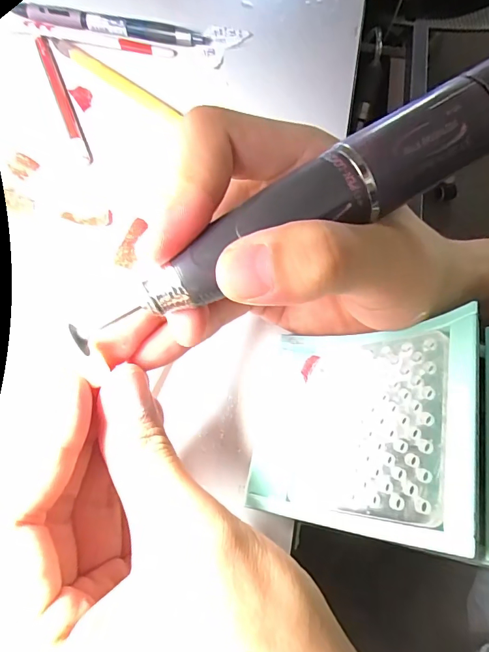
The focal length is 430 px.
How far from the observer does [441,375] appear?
14.4cm

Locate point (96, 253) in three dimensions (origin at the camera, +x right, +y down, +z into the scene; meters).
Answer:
(-0.081, -0.039, 0.233)

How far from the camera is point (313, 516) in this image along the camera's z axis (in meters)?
0.156

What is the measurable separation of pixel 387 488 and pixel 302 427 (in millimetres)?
44

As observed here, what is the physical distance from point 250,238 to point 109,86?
22.9cm

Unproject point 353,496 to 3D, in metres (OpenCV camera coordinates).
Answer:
(0.038, 0.060, 0.150)

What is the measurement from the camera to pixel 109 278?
22.7cm

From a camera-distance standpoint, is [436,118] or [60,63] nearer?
[436,118]

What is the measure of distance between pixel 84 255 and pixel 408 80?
1.532 feet

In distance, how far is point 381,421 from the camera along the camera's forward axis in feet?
0.507

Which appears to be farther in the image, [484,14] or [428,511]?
[484,14]

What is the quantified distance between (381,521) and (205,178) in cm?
12.0

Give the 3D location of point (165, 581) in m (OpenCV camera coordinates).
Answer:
(-0.021, 0.068, 0.114)

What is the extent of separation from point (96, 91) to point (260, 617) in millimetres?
305

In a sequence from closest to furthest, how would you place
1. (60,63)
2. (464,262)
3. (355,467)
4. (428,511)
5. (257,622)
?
(257,622)
(428,511)
(355,467)
(464,262)
(60,63)

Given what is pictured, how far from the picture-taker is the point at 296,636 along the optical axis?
11.0 cm

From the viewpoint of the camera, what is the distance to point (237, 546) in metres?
0.116

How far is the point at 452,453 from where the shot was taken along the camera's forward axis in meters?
0.126

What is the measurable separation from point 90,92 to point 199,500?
0.274m

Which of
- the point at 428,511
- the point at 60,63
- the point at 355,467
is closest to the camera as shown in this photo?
the point at 428,511

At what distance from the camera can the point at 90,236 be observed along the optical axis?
9.30 inches

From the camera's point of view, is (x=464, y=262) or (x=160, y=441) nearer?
(x=160, y=441)

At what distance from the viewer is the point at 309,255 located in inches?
4.44
